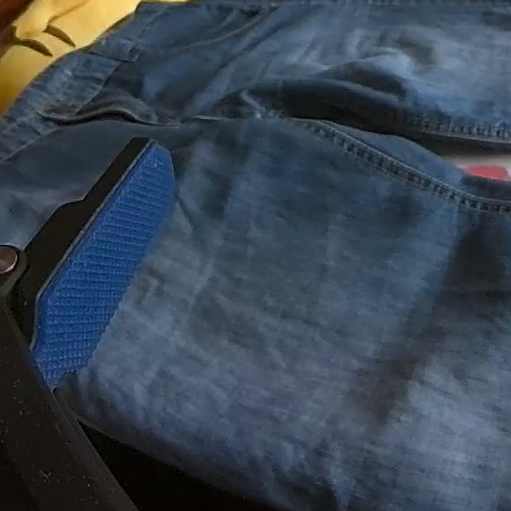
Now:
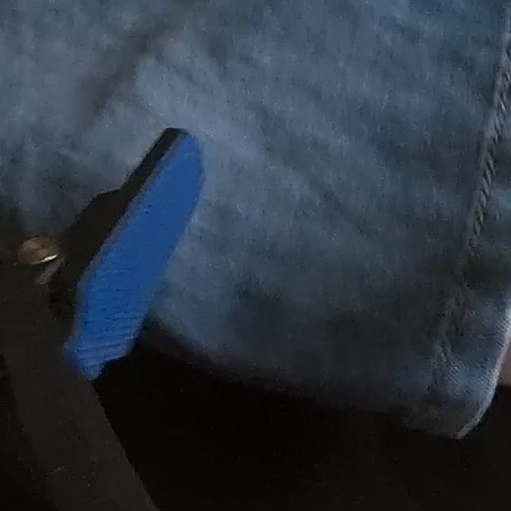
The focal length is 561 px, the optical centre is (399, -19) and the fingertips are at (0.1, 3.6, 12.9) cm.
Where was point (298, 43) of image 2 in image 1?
out of view
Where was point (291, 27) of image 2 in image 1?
[508, 357]
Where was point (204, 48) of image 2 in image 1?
[451, 374]
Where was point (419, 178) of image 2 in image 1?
out of view
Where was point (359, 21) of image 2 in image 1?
out of view
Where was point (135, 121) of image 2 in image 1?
[416, 424]
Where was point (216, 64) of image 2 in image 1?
[460, 383]
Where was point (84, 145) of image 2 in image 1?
[382, 442]
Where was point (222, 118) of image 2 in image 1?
[470, 414]
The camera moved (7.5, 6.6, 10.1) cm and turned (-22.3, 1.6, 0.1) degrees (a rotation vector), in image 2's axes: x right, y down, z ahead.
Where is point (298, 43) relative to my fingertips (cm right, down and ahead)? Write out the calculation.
In image 1: out of view, so can't triangulate
Estimated depth ≈ 16.1 cm
Right of the camera = (x - centre x) × depth / focal length = (298 - 399) × 16.1 / 561 = -2.9 cm
Down from the camera = (y - centre y) × depth / focal length = (43 - (-19)) × 16.1 / 561 = 1.8 cm
From the fingertips = (right, down, depth) - fingertips = (-2.9, 1.8, 16.1) - (0.1, 3.6, 12.9) = (-3.0, -1.8, 3.2) cm
Between the fingers? no
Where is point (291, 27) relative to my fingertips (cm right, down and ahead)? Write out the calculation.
In image 1: (508, 357)
Lens distortion: too large to triangulate
Estimated depth ≈ 16.4 cm
Right of the camera = (x - centre x) × depth / focal length = (291 - 399) × 16.4 / 561 = -3.2 cm
Down from the camera = (y - centre y) × depth / focal length = (27 - (-19)) × 16.4 / 561 = 1.3 cm
From the fingertips = (right, down, depth) - fingertips = (-3.2, 1.3, 16.4) - (0.1, 3.6, 12.9) = (-3.3, -2.3, 3.5) cm
Between the fingers? no
